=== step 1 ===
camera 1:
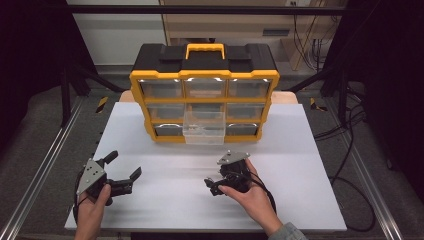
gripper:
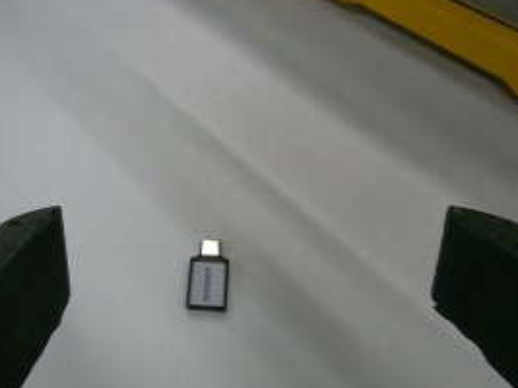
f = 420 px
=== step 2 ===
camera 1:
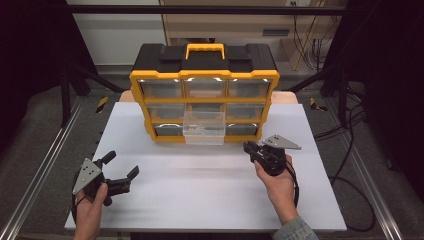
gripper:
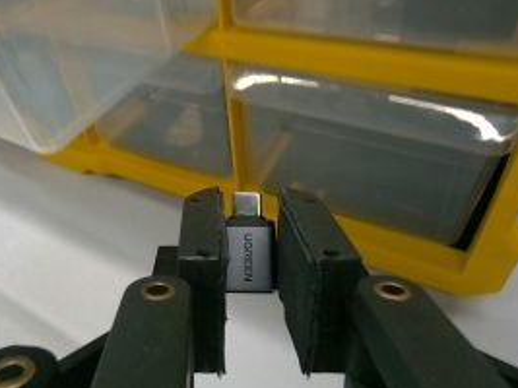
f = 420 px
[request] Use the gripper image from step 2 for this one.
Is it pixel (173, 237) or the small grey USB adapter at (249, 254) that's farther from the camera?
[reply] pixel (173, 237)
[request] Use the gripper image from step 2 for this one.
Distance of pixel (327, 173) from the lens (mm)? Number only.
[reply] 219
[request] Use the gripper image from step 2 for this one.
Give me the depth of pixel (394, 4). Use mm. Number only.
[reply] 153
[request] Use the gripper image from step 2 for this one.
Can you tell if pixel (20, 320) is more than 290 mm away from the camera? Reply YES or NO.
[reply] NO
